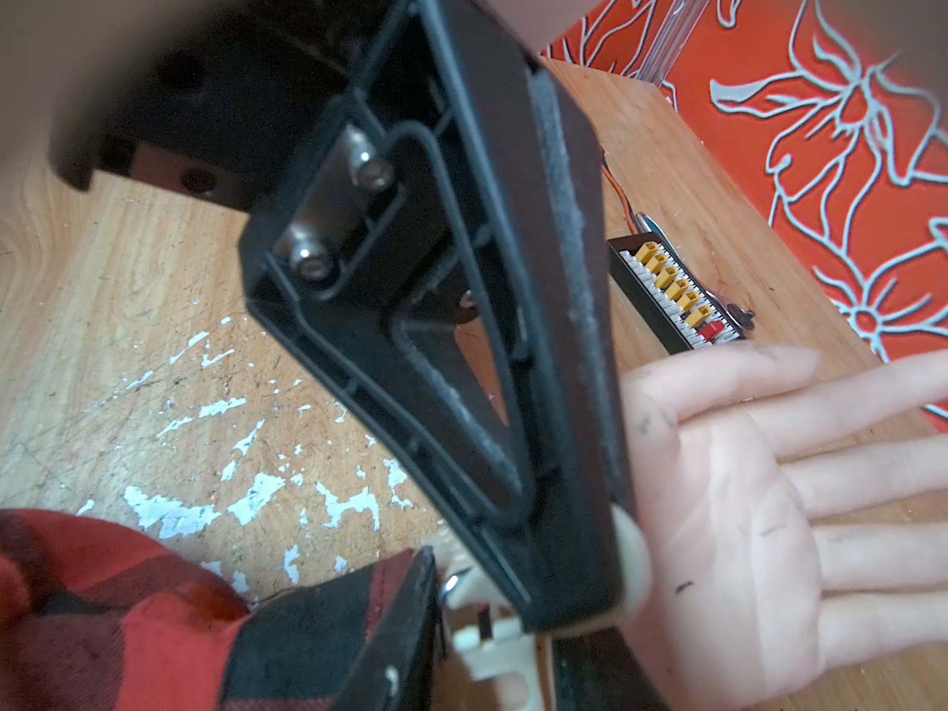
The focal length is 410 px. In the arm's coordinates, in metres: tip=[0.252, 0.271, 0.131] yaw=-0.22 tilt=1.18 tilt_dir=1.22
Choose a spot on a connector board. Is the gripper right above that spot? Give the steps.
Connector board: pixel (691, 320)
Going straight down, the gripper lands at: (411, 631)
Error right in the picture ≈ 0.199 m
Error up in the picture ≈ 0.206 m
Picture right, in the arm's axes = (cos(yaw), sin(yaw)) = (cos(-0.22), sin(-0.22)) = (0.976, -0.218)
Picture up, in the arm's axes = (-sin(yaw), cos(yaw)) = (0.218, 0.976)
Move = error right × picture right + error up × picture up = 0.199 × (0.976, -0.218) + 0.206 × (0.218, 0.976) = (0.239, 0.158) m
Target = tip + move = (0.252, 0.271) + (0.239, 0.158) = (0.491, 0.429) m
Distance to move = √(0.239² + 0.158²) = 0.287 m
Lined up (within 0.02 m)? 0.287 ≥ 0.02, so no
